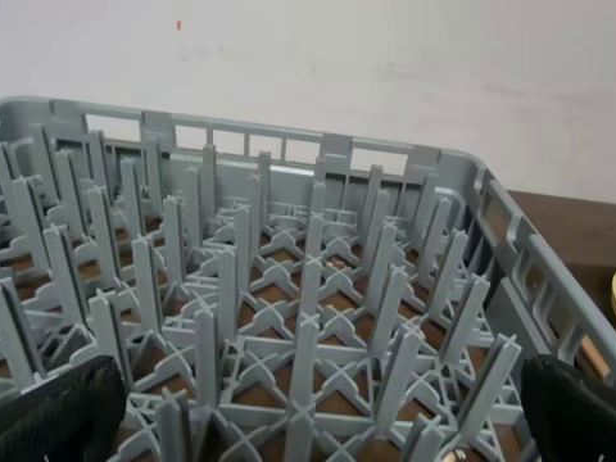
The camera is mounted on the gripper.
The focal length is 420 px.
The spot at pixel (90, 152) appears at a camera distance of 433 mm.
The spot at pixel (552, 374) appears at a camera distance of 80 mm.
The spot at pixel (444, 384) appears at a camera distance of 282 mm.
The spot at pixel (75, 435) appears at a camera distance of 82 mm.
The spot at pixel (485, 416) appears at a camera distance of 242 mm.
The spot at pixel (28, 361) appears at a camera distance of 237 mm.
